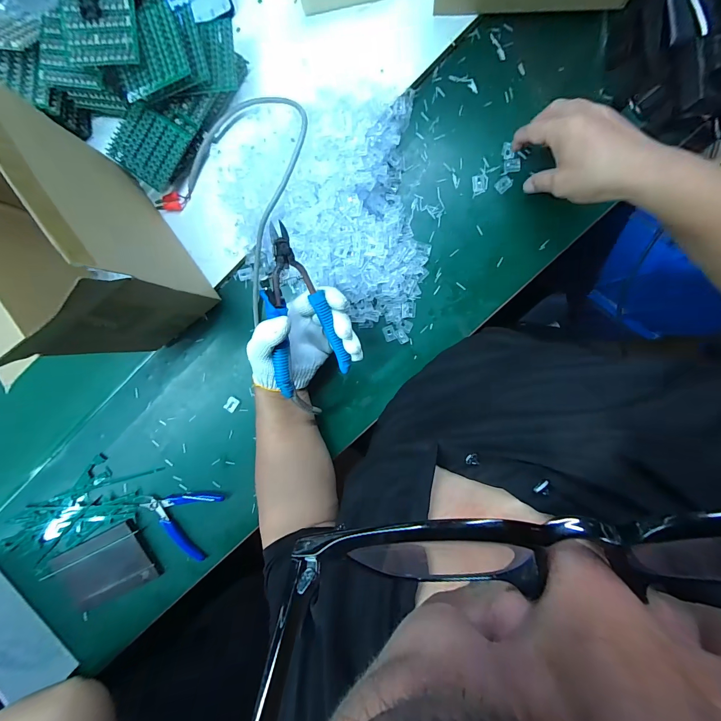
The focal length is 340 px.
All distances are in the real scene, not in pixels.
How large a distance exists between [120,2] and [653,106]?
0.642m

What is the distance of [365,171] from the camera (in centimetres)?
42.8

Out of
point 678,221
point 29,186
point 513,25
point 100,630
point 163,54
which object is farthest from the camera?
point 100,630

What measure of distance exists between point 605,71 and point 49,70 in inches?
27.11

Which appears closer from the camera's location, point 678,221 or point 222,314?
point 678,221

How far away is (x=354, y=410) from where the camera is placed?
0.497 meters

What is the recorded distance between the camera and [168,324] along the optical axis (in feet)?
1.467

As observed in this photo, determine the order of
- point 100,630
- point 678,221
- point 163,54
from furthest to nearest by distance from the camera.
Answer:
1. point 100,630
2. point 163,54
3. point 678,221

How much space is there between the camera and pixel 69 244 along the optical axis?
0.266 m

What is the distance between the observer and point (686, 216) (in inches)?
12.47

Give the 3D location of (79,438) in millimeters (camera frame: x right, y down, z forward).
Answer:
(-412, 114, 500)

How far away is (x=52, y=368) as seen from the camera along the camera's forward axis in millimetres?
544

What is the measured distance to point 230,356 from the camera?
0.497 metres

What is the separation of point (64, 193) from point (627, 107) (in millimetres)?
645

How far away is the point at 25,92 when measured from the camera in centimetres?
42.7

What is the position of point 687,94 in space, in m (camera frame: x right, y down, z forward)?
(0.389, -0.316, 0.406)

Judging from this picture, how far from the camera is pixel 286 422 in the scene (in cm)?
44.4

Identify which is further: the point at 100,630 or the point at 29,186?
the point at 100,630

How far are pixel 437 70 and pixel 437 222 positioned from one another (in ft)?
0.646

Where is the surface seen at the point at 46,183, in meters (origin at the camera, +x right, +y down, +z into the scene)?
(-0.265, -0.150, 0.288)

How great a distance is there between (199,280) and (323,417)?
25.3 centimetres

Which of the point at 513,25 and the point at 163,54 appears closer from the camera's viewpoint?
the point at 163,54

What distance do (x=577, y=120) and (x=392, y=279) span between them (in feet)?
0.815
